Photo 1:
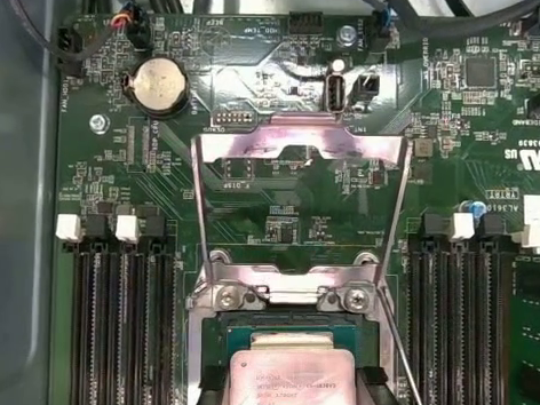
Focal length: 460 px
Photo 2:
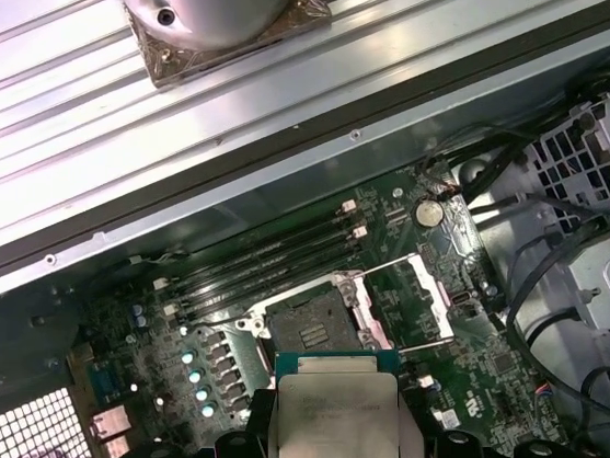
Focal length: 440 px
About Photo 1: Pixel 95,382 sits 0.165 meters from the camera.
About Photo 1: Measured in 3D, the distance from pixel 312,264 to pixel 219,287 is 0.036 meters.
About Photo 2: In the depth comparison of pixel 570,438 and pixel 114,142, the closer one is pixel 570,438.
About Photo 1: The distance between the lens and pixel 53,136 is 0.172 meters.
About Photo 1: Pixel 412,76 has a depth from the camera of 0.175 meters.
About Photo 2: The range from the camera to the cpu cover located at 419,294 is 0.321 meters.
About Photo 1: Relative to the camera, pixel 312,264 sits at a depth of 0.170 meters.
